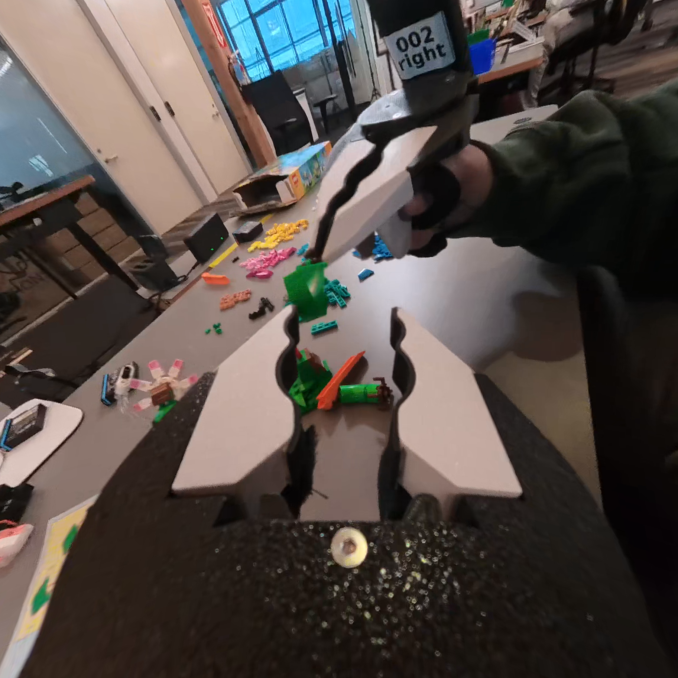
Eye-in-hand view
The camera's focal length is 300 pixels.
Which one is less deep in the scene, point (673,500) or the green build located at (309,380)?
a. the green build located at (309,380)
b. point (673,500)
b.
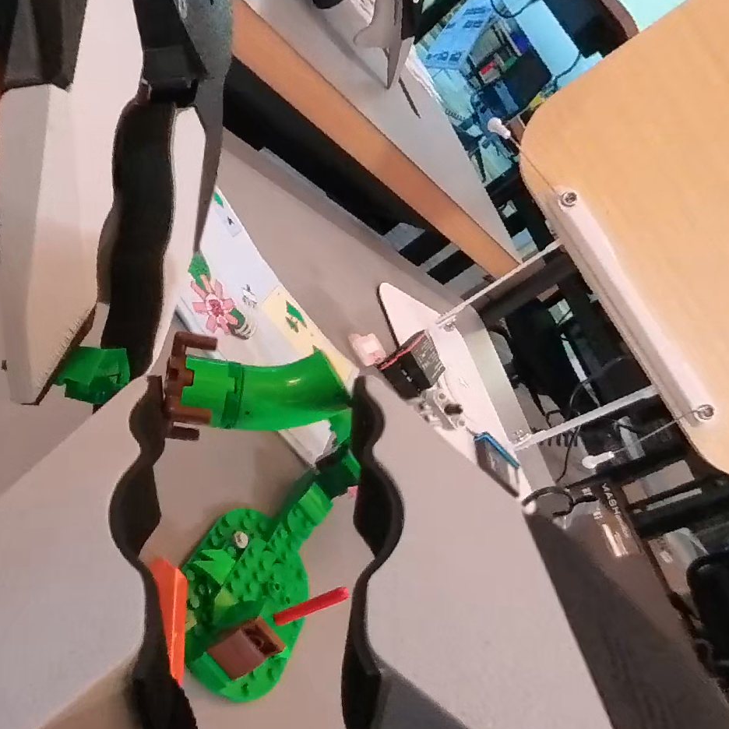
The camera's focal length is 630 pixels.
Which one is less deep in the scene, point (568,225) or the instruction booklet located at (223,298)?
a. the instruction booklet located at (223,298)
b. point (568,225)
a.
